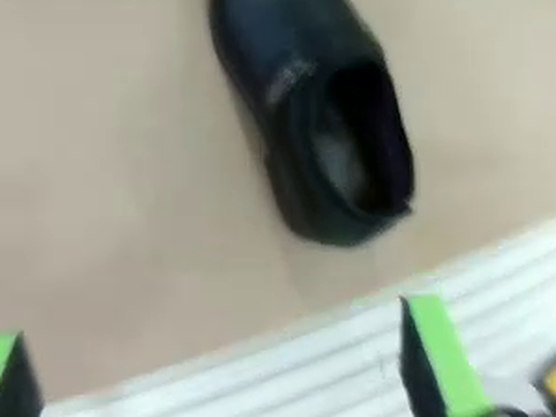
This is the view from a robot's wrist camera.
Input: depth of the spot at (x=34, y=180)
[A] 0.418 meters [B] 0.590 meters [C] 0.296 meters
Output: [A]
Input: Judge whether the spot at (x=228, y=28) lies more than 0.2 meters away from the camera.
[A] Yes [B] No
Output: [A]
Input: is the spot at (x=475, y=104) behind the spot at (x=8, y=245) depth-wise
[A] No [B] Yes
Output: [B]
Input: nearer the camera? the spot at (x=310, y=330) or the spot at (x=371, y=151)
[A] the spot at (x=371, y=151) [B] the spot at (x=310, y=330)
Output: [A]
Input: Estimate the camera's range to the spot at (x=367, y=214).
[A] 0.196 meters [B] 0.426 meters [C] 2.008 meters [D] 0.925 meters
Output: [B]
